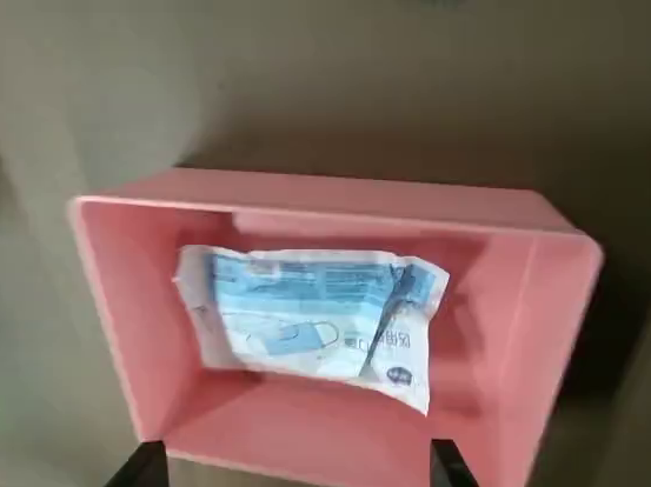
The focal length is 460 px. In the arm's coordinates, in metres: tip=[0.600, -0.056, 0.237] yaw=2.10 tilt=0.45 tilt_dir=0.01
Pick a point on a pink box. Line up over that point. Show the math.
Pink box: at (523, 269)
Spot straight below the gripper: (387, 211)
Error right in the image: about 0.108 m
Error up in the image: about -0.040 m
Image right, in the arm's axes = (cos(yaw), sin(yaw)) = (cos(2.10), sin(2.10)) = (-0.505, 0.863)
Image up, in the arm's axes = (-sin(yaw), cos(yaw)) = (-0.863, -0.505)
Move = error right * image right + error up * image up = 0.108 * (-0.505, 0.863) + (-0.040) * (-0.863, -0.505) = (-0.020, 0.113) m
Target = tip + move = (0.600, -0.056) + (-0.020, 0.113) = (0.580, 0.057) m
Length of the move = sqrt((-0.020)^2 + 0.113^2) = 0.115 m
Lined up to begin with (within 0.02 m)? 0.115 >= 0.02, so no
